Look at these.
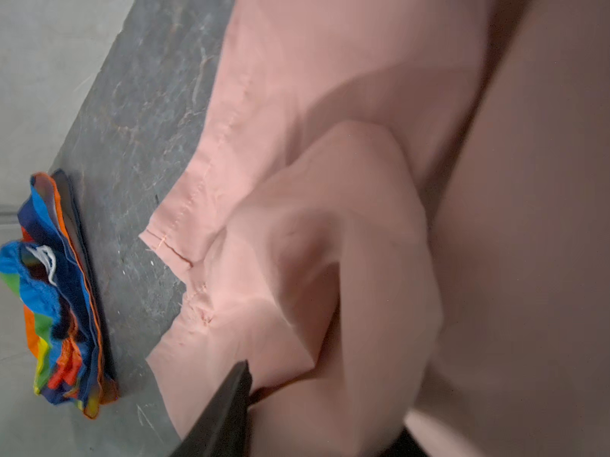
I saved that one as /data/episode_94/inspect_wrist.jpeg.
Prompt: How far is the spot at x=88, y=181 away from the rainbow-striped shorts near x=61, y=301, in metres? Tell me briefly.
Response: I get 0.170 m.

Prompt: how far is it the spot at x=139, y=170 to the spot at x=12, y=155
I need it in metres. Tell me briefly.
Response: Approximately 0.334 m.

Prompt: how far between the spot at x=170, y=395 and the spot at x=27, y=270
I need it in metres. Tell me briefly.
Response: About 0.285 m.

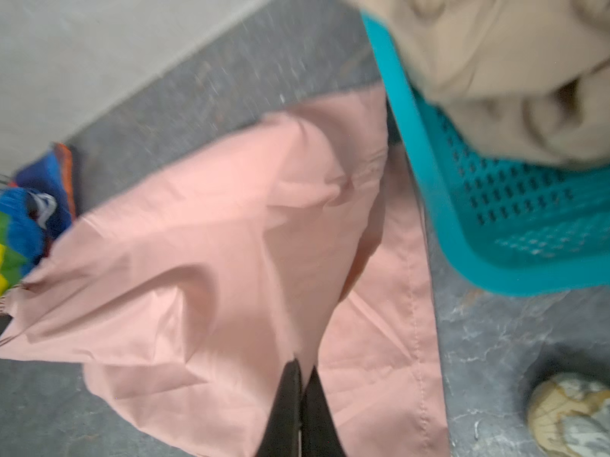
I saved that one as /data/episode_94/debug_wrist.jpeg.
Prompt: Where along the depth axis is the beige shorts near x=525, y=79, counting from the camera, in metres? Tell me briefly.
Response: Depth: 0.191 m.

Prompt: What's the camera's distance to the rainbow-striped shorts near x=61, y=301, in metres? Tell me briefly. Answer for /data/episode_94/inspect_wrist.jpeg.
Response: 0.365 m or so.

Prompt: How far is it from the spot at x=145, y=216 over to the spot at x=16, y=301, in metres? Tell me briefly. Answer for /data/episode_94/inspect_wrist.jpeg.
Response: Just about 0.568 m.

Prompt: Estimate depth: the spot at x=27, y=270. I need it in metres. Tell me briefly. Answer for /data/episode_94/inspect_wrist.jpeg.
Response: Roughly 0.348 m.

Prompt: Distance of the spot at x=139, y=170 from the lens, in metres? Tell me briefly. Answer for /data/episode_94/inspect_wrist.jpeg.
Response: It's roughly 0.263 m from the lens.

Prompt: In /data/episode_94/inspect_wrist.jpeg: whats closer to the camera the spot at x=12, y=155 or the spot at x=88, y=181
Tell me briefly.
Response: The closer one is the spot at x=88, y=181.

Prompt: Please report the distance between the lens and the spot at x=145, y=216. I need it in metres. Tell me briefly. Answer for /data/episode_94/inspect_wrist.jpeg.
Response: Maybe 0.263 m.

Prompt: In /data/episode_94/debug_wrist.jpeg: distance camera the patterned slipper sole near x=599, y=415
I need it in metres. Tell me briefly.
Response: 0.164 m from the camera.

